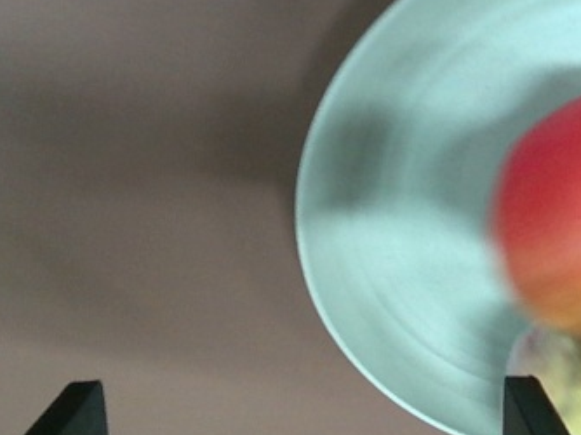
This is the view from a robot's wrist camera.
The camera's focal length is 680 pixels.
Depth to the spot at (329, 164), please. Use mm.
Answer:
Estimated at 235 mm.
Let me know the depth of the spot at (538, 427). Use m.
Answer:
I'd say 0.128 m.
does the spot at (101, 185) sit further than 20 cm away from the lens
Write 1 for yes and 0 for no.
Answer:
1
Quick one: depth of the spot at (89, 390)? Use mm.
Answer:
154 mm.
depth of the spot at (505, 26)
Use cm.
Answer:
Roughly 20.6 cm.
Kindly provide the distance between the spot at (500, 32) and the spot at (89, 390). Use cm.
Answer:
They're about 15.6 cm apart.
